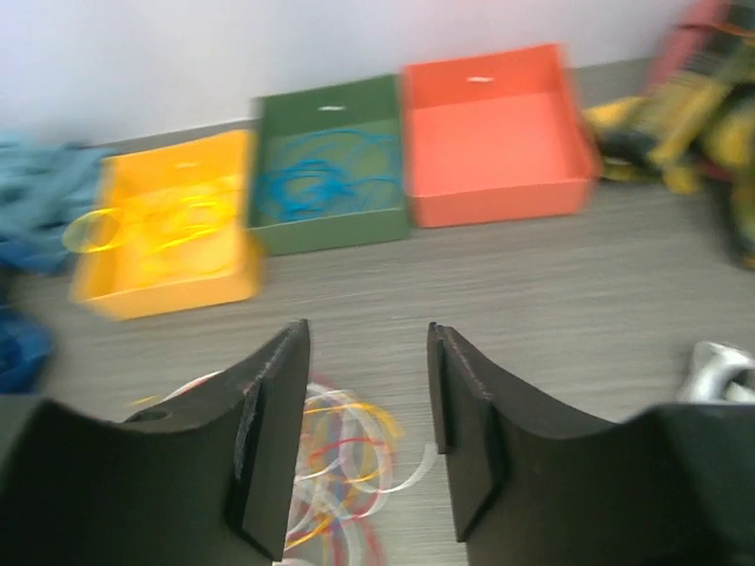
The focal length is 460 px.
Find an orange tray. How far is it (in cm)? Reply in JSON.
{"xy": [499, 150], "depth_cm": 54.5}
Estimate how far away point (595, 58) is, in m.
0.577
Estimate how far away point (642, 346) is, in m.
0.413
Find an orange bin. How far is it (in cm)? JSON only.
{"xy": [139, 276], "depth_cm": 55.0}
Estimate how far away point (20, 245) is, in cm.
52.9
